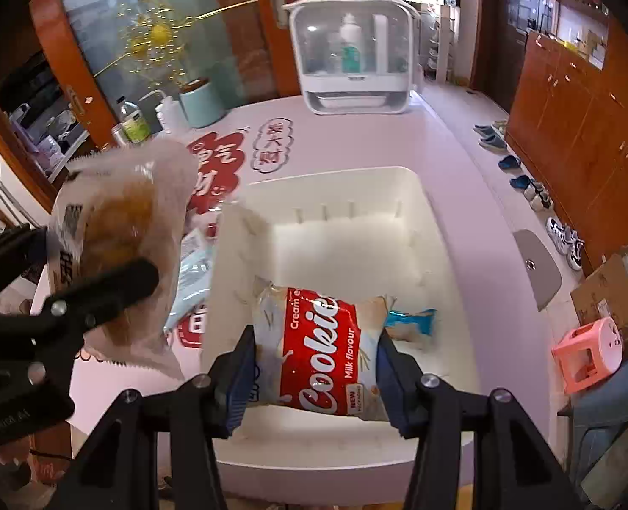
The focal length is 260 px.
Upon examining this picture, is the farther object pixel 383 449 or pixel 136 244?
pixel 383 449

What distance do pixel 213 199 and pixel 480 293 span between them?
464mm

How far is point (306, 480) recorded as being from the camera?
0.202m

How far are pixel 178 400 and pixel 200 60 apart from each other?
850mm

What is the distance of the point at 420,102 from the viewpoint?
0.562 meters

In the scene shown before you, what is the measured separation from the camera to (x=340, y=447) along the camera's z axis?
211mm

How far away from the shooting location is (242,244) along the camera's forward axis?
33.8 cm

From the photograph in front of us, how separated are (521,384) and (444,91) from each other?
9.573 ft

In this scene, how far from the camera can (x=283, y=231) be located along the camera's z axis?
376 mm

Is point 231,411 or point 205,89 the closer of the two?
point 231,411

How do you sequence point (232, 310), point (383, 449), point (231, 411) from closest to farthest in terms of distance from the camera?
point (231, 411)
point (383, 449)
point (232, 310)

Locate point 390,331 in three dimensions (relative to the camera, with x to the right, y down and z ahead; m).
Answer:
(0.082, 0.081, 0.259)

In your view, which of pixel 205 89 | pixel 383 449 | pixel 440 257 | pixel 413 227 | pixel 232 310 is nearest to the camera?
pixel 383 449

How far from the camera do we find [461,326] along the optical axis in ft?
0.648

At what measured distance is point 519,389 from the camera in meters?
0.211

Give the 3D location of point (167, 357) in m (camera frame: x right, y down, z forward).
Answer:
(-0.077, 0.053, 0.112)

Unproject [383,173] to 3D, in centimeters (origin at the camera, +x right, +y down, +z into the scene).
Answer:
(8.8, -10.4, 31.0)

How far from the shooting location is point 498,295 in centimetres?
28.2

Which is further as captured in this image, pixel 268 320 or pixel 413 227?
pixel 413 227

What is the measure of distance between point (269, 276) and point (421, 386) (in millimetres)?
286

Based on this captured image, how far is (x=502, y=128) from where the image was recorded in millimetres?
1615

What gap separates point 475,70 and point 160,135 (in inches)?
125.69

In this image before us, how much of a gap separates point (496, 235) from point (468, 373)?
25.2 cm
